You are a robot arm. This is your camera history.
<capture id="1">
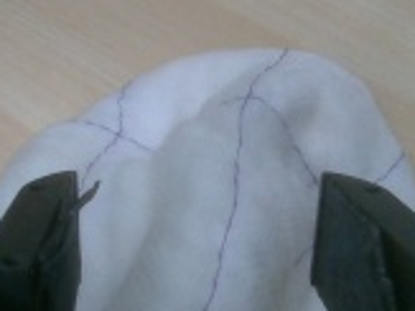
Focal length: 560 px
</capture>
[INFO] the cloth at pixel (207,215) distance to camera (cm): 9.3
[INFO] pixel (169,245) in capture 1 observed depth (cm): 8.8
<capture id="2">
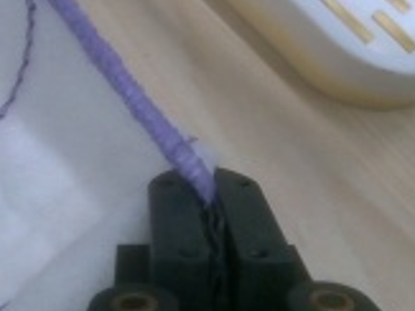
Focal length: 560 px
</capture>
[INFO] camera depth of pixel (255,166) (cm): 17.9
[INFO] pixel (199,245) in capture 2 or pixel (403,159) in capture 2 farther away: pixel (403,159) in capture 2
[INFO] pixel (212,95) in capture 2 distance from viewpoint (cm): 18.5
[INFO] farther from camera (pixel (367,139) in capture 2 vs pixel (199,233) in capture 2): pixel (367,139) in capture 2
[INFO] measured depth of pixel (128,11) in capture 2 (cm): 19.0
